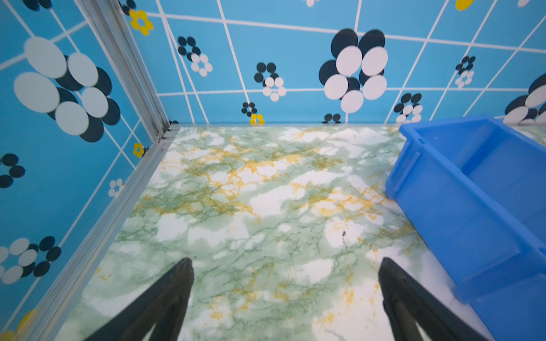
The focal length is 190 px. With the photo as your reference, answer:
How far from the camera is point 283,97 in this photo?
44.8cm

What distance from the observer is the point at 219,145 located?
397 mm

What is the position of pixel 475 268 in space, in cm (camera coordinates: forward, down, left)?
(20.5, 11.1, -20.5)

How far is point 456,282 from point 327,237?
0.504 feet

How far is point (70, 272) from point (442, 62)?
742 millimetres

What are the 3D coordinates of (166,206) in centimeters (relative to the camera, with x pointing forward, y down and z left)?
(29.4, 6.9, 18.0)

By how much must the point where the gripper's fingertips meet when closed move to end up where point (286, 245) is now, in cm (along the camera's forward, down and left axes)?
(16.3, 5.9, -0.5)

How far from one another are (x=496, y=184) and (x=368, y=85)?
28.1 cm

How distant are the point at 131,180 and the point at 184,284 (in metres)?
0.375

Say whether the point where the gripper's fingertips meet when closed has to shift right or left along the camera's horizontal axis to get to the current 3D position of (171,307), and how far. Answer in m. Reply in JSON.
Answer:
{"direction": "left", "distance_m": 0.048}

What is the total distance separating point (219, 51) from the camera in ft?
1.252

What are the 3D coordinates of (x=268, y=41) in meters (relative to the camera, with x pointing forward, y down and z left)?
(0.377, -0.217, 0.031)

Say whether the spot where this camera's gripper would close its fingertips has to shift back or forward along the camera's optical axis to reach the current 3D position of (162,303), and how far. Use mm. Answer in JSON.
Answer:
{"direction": "back", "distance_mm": 18}

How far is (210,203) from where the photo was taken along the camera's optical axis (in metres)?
0.299

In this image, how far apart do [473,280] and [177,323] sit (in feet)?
0.898

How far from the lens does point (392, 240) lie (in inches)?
10.43

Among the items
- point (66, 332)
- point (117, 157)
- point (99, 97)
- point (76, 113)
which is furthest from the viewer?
point (117, 157)

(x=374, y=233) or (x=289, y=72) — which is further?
(x=289, y=72)

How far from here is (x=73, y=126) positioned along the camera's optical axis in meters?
0.281

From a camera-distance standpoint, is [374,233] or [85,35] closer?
[374,233]

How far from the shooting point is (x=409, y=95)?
0.466 metres

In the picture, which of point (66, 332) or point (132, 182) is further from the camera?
point (132, 182)

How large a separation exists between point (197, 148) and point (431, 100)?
0.562m

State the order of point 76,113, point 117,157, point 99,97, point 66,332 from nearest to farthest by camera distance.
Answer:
point 66,332 → point 76,113 → point 99,97 → point 117,157

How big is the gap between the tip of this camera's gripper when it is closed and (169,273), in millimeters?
50

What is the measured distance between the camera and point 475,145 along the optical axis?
0.299 m

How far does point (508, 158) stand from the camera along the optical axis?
0.264 metres
